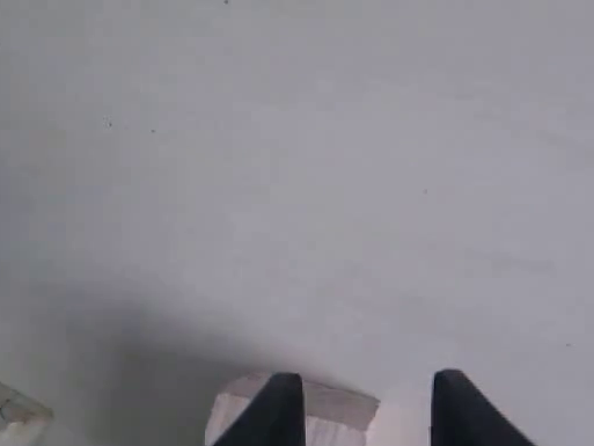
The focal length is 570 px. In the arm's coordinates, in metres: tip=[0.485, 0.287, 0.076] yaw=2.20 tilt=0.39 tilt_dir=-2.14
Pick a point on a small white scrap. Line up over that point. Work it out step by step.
Small white scrap: pixel (341, 416)
Going straight down, the gripper lands at: (398, 343)
Offset right in the image ≈ -0.016 m
Offset up in the image ≈ -0.017 m
Image right, in the arm's axes = (cos(yaw), sin(yaw)) = (cos(2.20), sin(2.20)) = (-0.589, 0.808)
Image up, in the arm's axes = (-sin(yaw), cos(yaw)) = (-0.808, -0.589)
Move = offset right * image right + offset up * image up = -0.016 * (-0.589, 0.808) + (-0.017) * (-0.808, -0.589) = (0.023, -0.003) m
New position = tip + move = (0.485, 0.287) + (0.023, -0.003) = (0.508, 0.284) m
Distance to move = sqrt(0.023^2 + (-0.003)^2) = 0.023 m
Already lined up (within 0.02 m)? 0.023 >= 0.02, so no
